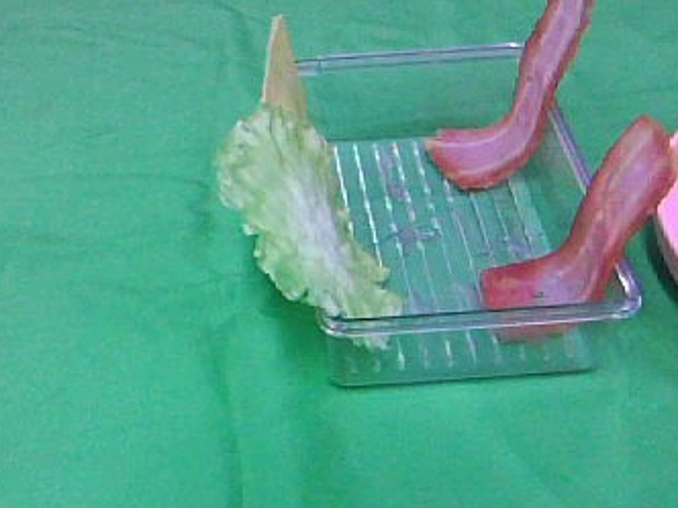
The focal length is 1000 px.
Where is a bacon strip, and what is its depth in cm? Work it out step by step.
Location: (476, 158)
Edges: (452, 181), (591, 8)
Size in pixels = √((591 - 452)² + (181 - 8)²) = 222 px
Physical size ≈ 10.8 cm
Distance from the camera = focal length × physical size / size in pixels = 1000 × 10.8 / 222 = 48.6 cm
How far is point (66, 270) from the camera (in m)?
0.501
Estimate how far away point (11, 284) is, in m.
0.495
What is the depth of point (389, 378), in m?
0.450
